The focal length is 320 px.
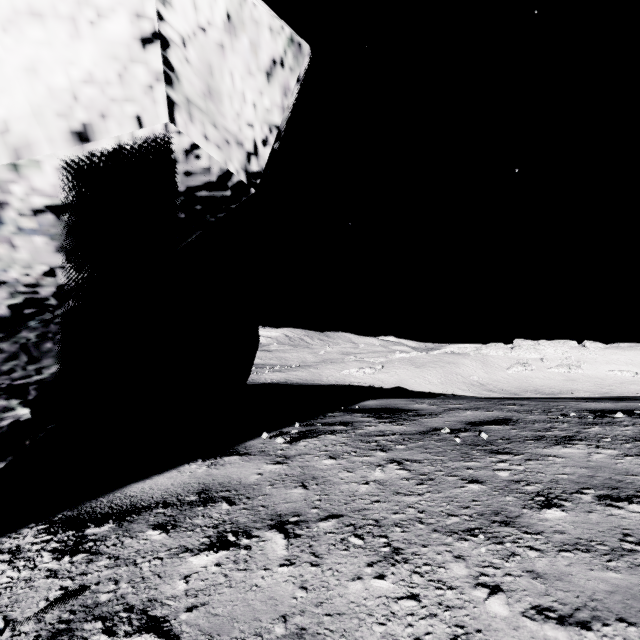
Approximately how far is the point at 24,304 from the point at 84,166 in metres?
0.55

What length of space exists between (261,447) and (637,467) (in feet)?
7.71

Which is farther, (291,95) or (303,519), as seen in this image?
(303,519)

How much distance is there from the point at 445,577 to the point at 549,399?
186 inches

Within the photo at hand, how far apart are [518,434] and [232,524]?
79.7 inches

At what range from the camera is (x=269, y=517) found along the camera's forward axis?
144 cm

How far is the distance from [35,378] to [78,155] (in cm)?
93

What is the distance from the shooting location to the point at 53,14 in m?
0.71

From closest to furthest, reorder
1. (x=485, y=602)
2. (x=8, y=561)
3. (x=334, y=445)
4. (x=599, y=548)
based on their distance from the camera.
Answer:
(x=485, y=602)
(x=599, y=548)
(x=8, y=561)
(x=334, y=445)

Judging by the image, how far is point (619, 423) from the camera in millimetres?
2441

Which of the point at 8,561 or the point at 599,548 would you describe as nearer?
the point at 599,548

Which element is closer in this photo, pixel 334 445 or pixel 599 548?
pixel 599 548

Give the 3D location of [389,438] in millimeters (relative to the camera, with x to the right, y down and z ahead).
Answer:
(554, 945, 2551)

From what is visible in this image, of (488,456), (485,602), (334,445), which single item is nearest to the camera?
(485,602)

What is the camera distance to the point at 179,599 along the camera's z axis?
1.01 meters

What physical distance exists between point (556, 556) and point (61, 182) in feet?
5.81

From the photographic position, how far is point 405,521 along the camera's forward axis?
1.29 metres

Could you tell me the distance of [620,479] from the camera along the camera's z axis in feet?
4.78

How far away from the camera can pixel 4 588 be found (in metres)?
1.19

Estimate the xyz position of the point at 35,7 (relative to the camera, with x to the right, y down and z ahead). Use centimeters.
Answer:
(-62, -69, 70)

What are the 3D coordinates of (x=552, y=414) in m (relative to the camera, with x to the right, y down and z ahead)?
(2.13, 0.87, 2.94)

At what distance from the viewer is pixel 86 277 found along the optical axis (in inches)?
41.4

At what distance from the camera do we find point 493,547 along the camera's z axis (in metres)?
1.07
